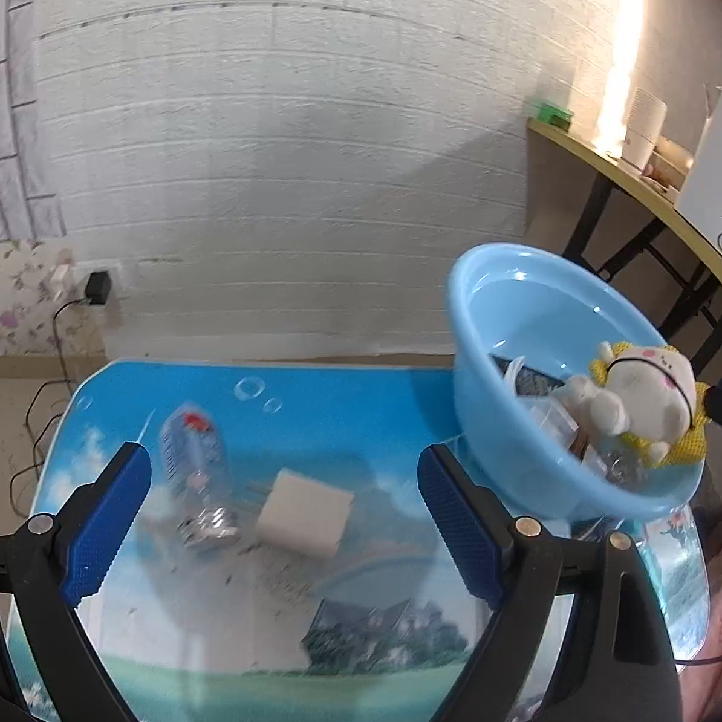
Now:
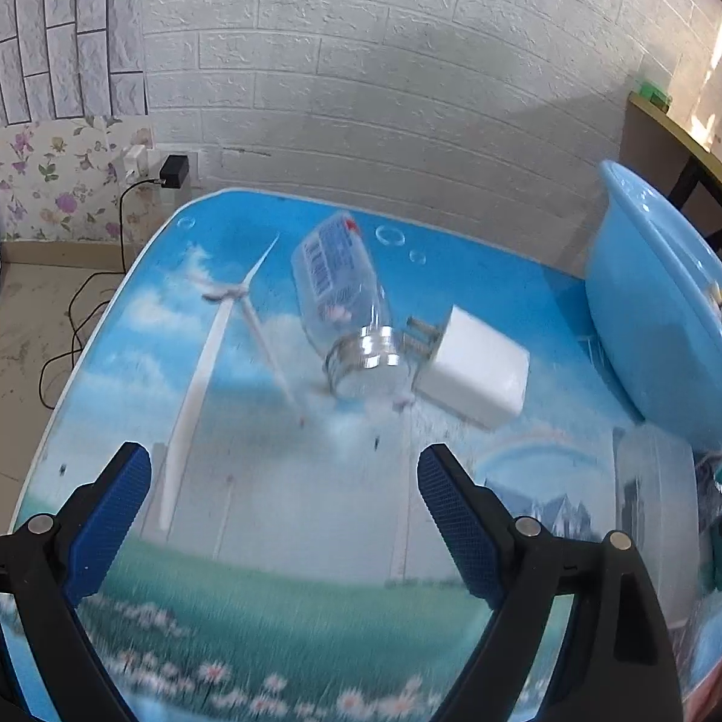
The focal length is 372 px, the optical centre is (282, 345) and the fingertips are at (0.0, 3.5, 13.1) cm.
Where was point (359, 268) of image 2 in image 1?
[192, 462]
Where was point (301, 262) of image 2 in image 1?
[160, 448]
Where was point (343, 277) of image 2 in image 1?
[183, 469]
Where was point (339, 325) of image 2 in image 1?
[186, 505]
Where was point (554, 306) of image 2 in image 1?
[416, 414]
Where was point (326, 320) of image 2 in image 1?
[177, 500]
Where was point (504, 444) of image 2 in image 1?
[342, 567]
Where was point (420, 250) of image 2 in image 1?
[277, 395]
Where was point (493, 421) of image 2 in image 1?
[322, 556]
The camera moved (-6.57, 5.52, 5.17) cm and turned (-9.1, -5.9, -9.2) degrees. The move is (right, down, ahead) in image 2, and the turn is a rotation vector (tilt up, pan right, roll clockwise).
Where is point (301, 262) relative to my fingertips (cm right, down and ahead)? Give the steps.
Match in image 1: (160, 448)
Lens distortion: too large to triangulate
Estimated depth: about 17.1 cm
Right of the camera = (x - centre x) * depth / focal length = (301 - 282) * 17.1 / 372 = 0.9 cm
Down from the camera = (y - centre y) * depth / focal length = (262 - 345) * 17.1 / 372 = -3.8 cm
From the fingertips = (right, down, depth) - fingertips = (0.9, -3.8, 17.1) - (0.0, 3.5, 13.1) = (0.9, -7.3, 4.0) cm
Would closing now pinch that exact spot? no
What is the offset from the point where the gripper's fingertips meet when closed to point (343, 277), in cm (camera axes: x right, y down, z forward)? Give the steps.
Match in image 1: (183, 469)
Lens distortion: too large to triangulate
Estimated depth: about 14.6 cm
Right of the camera = (x - centre x) * depth / focal length = (343 - 282) * 14.6 / 372 = 2.4 cm
Down from the camera = (y - centre y) * depth / focal length = (277 - 345) * 14.6 / 372 = -2.7 cm
From the fingertips = (right, down, depth) - fingertips = (2.4, -2.7, 14.6) - (0.0, 3.5, 13.1) = (2.4, -6.2, 1.5) cm
Would closing now pinch that exact spot? no
